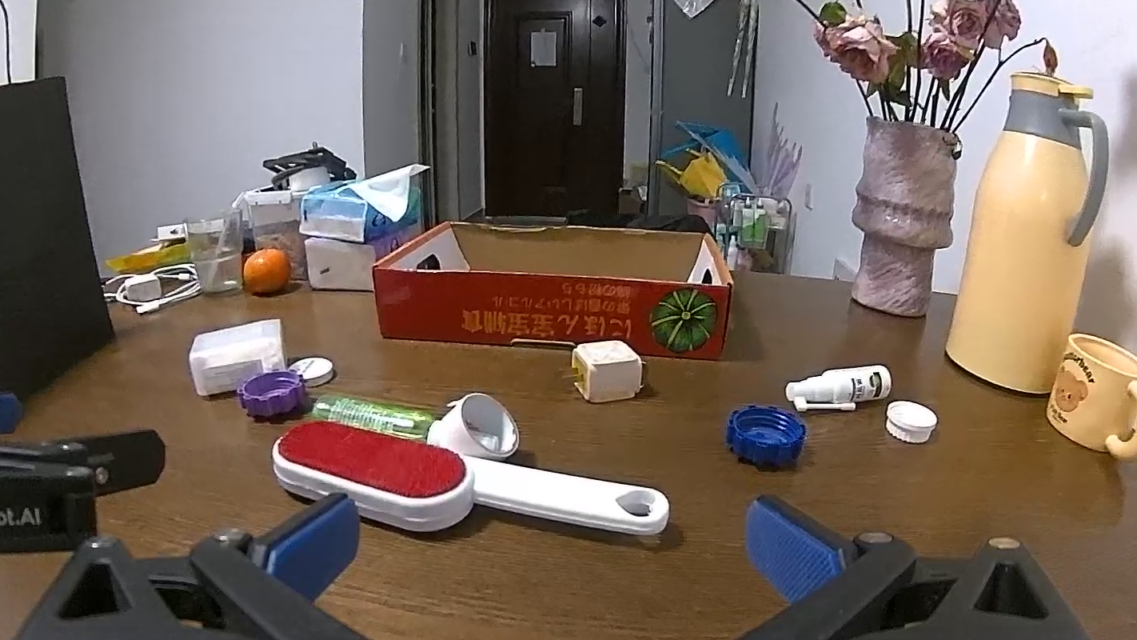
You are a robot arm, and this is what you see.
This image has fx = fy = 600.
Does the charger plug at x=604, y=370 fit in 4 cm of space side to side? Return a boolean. false
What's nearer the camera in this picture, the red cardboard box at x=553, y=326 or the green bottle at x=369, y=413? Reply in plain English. Between the red cardboard box at x=553, y=326 and the green bottle at x=369, y=413, the lens is nearest to the green bottle.
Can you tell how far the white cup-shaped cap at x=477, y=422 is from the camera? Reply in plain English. The white cup-shaped cap at x=477, y=422 sits 35.9 cm from the camera.
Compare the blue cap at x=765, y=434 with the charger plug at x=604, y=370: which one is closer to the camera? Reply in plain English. Between the blue cap at x=765, y=434 and the charger plug at x=604, y=370, the one closer to the camera is the blue cap.
